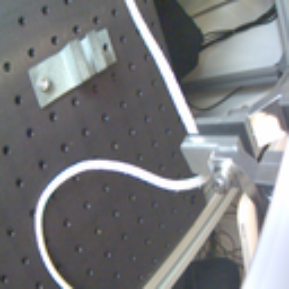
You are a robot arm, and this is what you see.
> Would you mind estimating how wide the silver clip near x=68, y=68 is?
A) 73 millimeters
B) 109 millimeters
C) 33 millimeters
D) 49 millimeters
C
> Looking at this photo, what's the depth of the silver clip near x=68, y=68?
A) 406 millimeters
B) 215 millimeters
B
